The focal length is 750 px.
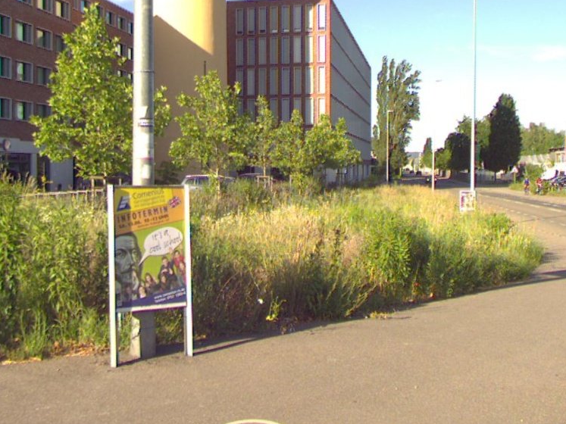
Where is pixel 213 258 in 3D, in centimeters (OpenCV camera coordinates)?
(-73, 46, 774)

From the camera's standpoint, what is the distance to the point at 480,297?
884 centimetres

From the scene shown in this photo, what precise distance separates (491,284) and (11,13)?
5293 centimetres

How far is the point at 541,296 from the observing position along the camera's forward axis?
909 centimetres

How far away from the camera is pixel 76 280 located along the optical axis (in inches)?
238

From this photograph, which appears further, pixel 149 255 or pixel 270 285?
pixel 270 285

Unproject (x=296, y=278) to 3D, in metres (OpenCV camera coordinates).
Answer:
(0.11, 0.61, 7.28)

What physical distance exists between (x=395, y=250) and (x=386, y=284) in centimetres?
65

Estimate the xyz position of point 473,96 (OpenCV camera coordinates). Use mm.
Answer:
(7119, -4224, 29044)

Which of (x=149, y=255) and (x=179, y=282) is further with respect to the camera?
(x=179, y=282)

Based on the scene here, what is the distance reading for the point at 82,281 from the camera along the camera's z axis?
6.23m

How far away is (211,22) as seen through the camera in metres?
72.6

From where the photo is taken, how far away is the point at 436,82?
5561cm

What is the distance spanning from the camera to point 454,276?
9048 millimetres

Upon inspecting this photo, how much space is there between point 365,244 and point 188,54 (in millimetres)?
65299

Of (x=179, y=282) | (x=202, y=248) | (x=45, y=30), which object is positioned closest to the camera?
(x=179, y=282)

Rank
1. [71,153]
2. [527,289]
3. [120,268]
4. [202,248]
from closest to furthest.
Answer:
[120,268] → [202,248] → [527,289] → [71,153]

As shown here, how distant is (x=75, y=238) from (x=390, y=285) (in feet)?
12.1

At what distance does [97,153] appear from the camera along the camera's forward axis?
55.9 ft

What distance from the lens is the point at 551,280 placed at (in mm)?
10912

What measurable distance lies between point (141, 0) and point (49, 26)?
197ft

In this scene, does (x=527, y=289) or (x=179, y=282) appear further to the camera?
(x=527, y=289)

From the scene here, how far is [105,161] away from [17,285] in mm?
13504
